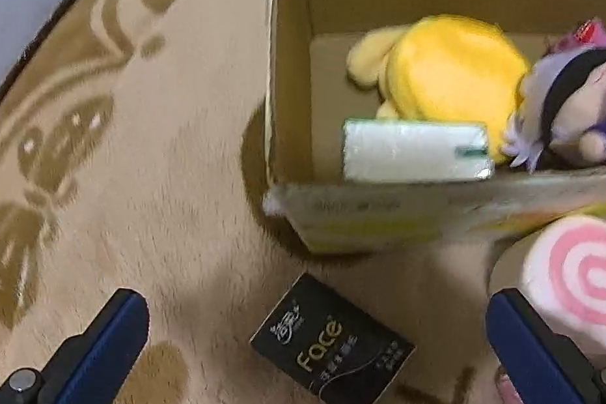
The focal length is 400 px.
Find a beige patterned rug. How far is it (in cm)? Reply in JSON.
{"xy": [62, 168], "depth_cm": 26.5}
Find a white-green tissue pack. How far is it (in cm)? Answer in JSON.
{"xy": [414, 150], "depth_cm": 14.1}
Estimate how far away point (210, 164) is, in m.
0.241
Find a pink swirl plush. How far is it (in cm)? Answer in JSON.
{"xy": [593, 283], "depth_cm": 14.0}
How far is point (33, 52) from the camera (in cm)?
92.6
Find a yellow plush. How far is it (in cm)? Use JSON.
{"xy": [446, 71], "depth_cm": 18.5}
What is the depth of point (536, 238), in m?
0.156
